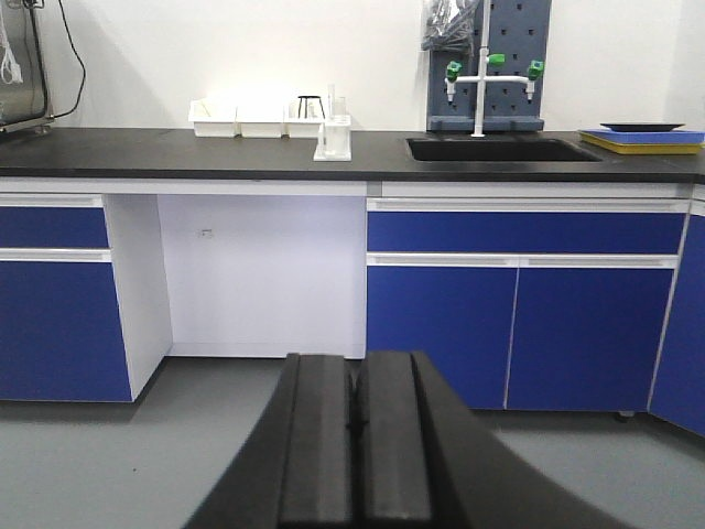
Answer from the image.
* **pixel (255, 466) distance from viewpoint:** 0.08 m.
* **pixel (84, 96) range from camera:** 2.02 m.
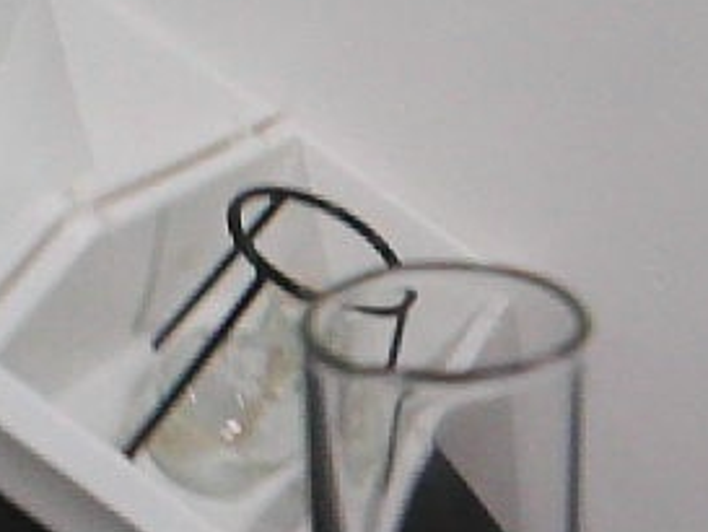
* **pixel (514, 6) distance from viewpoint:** 0.59 m.
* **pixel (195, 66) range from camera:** 0.66 m.
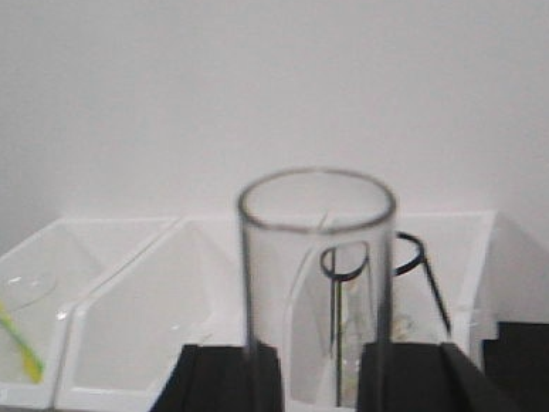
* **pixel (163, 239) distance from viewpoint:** 0.68 m.
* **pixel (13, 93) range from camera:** 0.75 m.
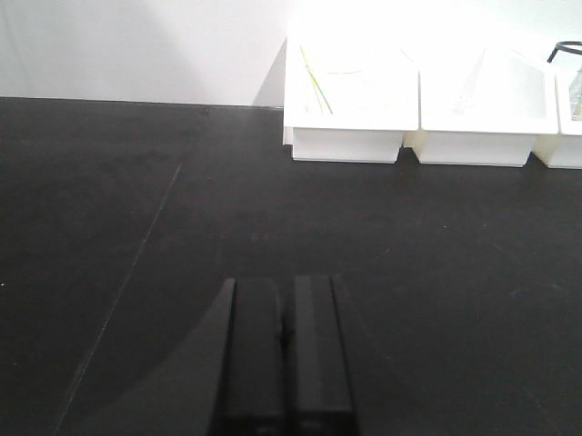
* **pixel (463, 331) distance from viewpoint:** 0.33 m.
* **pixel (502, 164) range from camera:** 0.56 m.
